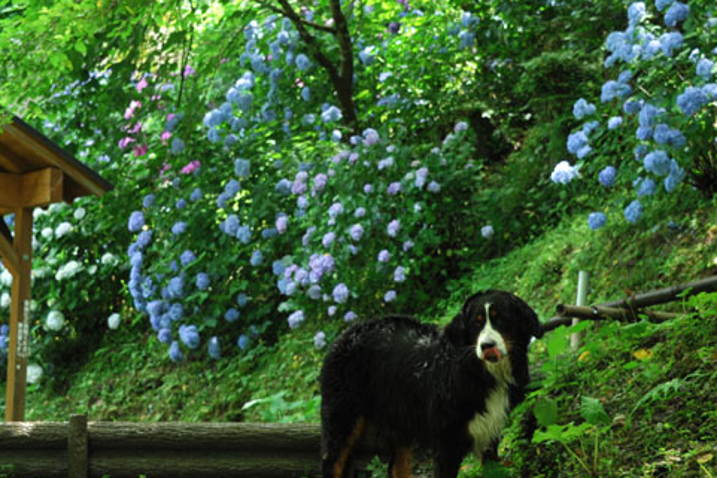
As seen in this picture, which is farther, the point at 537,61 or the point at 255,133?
the point at 255,133

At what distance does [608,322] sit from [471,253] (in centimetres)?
372

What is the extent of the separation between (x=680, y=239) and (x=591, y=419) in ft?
9.03

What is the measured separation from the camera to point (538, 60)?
29.4 feet

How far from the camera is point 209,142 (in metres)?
10.7

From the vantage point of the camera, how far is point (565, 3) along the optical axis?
960 cm

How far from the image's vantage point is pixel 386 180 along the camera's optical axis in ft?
29.8

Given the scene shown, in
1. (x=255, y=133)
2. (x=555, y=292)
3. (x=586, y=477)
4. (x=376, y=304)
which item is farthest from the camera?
(x=255, y=133)

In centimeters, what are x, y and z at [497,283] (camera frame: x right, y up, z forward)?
(109, -35, 849)

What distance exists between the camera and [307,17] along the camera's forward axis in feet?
36.3

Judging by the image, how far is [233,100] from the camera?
1040cm

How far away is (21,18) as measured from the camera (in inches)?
238

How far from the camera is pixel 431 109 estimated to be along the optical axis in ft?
33.0

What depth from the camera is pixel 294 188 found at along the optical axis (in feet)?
30.5

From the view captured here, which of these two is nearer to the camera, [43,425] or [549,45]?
[43,425]

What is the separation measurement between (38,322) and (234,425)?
6.60 metres

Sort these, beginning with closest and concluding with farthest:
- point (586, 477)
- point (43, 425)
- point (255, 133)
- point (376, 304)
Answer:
1. point (586, 477)
2. point (43, 425)
3. point (376, 304)
4. point (255, 133)

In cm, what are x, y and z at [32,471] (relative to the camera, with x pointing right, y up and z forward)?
(-188, -134, 606)

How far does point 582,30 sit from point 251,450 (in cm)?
503

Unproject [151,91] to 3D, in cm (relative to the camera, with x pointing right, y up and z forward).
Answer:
(-213, 152, 1073)

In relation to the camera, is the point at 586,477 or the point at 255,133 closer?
the point at 586,477

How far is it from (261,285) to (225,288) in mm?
358

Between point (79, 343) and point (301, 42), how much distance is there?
4.50 meters
